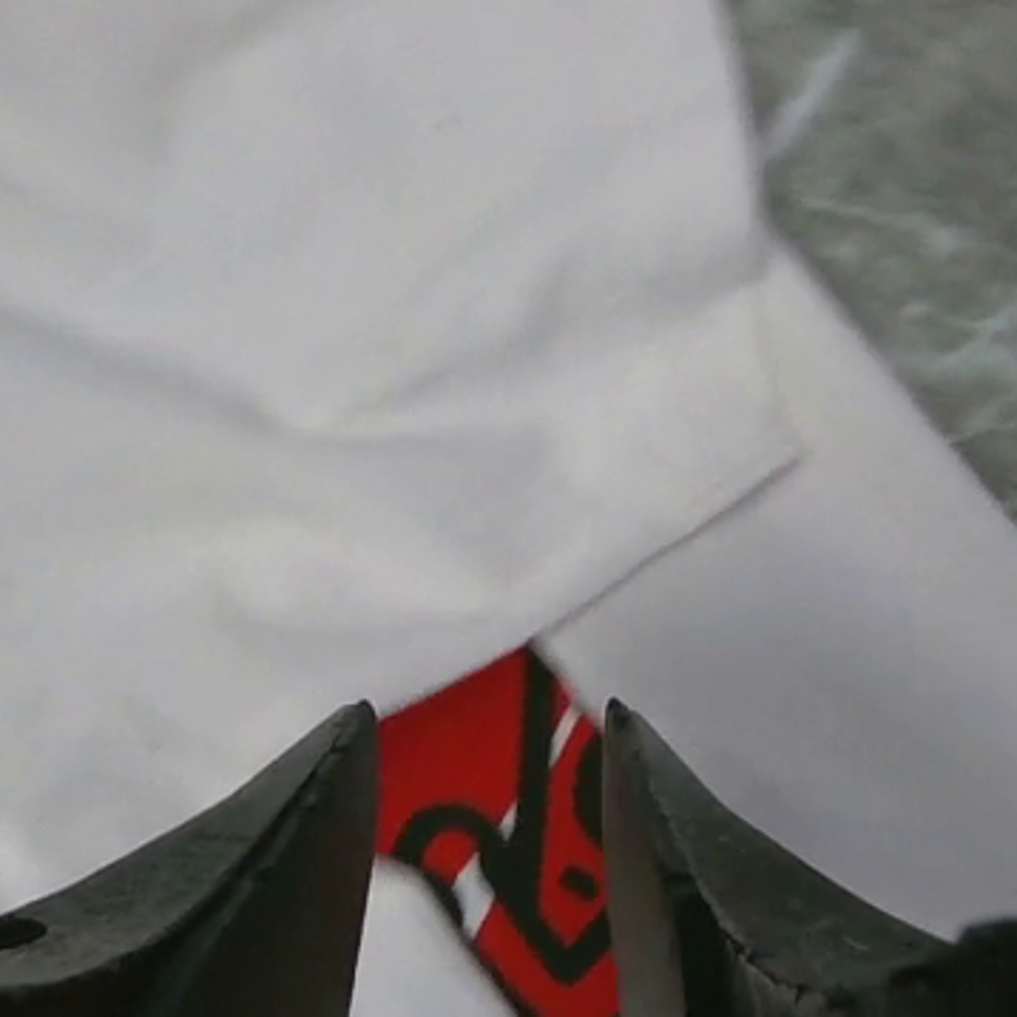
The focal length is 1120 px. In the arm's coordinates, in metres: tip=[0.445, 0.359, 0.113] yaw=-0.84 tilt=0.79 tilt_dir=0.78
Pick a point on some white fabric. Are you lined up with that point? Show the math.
White fabric: pixel (151, 339)
Where the gripper would land if it went straight down: (520, 653)
Error right in the image ≈ -0.078 m
Error up in the image ≈ 0.064 m
Image right, in the arm's axes = (cos(yaw), sin(yaw)) = (cos(-0.84), sin(-0.84)) = (0.667, -0.745)
Image up, in the arm's axes = (-sin(yaw), cos(yaw)) = (0.745, 0.667)
Move = error right · image right + error up · image up = -0.078 · (0.667, -0.745) + 0.064 · (0.745, 0.667) = (-0.004, 0.101) m
New position = tip + move = (0.445, 0.359) + (-0.004, 0.101) = (0.441, 0.460) m
Distance to move = √((-0.004)² + 0.101²) = 0.101 m
Lined up (within 0.02 m)? 0.101 ≥ 0.02, so no
